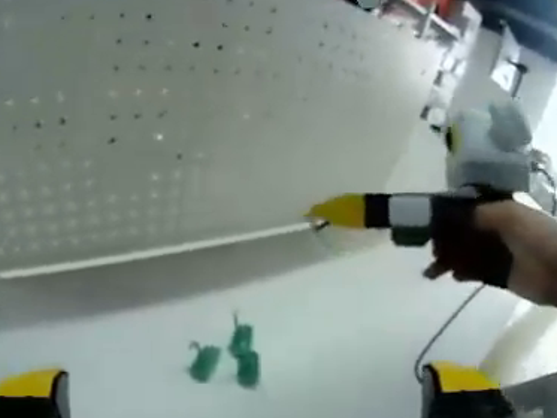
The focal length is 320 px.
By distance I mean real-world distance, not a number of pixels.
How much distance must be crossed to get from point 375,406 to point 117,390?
0.292 metres

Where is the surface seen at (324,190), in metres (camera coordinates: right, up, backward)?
(0.078, 0.031, -0.531)

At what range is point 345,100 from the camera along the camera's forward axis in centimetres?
42.7

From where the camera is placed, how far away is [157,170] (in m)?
0.339

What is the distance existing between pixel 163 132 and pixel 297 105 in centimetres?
17.1

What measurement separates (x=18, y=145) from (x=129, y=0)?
0.567 ft

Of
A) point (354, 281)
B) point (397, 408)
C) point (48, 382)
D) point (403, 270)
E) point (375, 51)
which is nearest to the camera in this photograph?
point (48, 382)

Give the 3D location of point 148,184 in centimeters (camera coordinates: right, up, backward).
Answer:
(-14.9, 2.9, -34.4)

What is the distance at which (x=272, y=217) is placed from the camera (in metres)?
0.500

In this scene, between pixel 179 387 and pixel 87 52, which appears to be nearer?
pixel 87 52

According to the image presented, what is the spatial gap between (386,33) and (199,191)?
13.57 inches

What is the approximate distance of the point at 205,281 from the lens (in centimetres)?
40.6

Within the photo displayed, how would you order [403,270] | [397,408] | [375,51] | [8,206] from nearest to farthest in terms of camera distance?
[8,206]
[397,408]
[375,51]
[403,270]

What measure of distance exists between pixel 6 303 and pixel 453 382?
16.97 inches

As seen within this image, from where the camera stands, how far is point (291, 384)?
31.8 cm

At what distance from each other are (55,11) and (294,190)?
39.8 centimetres

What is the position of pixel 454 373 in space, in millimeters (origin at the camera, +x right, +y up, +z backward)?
(63, -55, -87)

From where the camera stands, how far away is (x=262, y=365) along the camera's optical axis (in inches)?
12.97

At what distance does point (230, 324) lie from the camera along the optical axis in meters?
0.363

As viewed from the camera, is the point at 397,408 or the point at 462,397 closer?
the point at 462,397

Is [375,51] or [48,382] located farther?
[375,51]

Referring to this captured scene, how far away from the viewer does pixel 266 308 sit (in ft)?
1.309

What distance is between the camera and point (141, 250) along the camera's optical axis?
397mm
